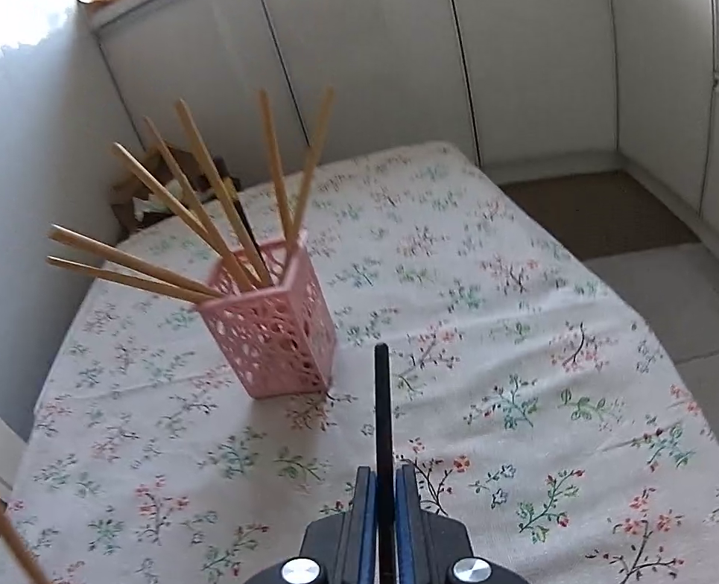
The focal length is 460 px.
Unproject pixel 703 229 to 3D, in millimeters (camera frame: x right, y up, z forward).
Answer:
(744, 174, 797)

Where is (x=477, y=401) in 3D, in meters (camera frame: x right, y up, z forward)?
(0.081, -0.074, 0.302)

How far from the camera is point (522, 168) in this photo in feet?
3.752

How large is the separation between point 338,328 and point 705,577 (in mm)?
343

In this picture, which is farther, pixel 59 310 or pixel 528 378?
pixel 59 310

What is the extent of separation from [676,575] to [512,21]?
42.91 inches

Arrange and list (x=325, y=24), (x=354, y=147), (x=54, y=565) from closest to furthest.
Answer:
(x=54, y=565) → (x=325, y=24) → (x=354, y=147)

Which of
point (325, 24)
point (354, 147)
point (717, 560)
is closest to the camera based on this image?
point (717, 560)

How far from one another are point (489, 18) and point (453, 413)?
96.4 cm

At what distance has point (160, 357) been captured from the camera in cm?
43.7

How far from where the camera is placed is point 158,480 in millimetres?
314

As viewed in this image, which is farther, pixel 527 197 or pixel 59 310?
pixel 527 197

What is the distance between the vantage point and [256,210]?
63.8 cm

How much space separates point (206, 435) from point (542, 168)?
1.108 meters

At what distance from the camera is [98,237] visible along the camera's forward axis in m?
0.812

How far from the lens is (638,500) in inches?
8.21

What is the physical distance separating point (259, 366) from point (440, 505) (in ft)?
0.553

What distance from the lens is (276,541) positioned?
254 millimetres

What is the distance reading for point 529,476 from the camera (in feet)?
0.805

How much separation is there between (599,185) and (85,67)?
1.294 m

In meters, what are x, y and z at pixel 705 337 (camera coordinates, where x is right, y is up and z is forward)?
(0.606, -0.053, 0.640)

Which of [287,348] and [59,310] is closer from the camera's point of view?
[287,348]

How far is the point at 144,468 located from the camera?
0.326m
